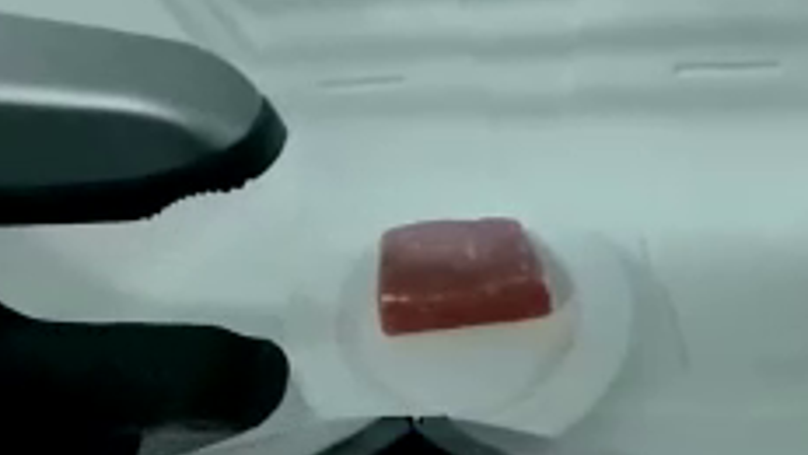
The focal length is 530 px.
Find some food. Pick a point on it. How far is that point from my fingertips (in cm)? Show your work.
Where the fingertips would meet: at (385, 413), depth ≈ 10.7 cm
Food: at (449, 271), depth ≈ 20.5 cm
Forward = object depth - fingertip depth = 20.5 - 10.7 = 9.8 cm
Right of the fingertips ≈ 1.9 cm
Down from the fingertips ≈ -1.1 cm
Straight-line distance = sqrt(forward^2 + right^2 + down^2) = sqrt(9.8^2 + 1.9^2 + (-1.1)^2) = 10.0 cm
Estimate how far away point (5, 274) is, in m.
0.17
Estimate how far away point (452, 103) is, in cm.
30.6
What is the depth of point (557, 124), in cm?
29.2
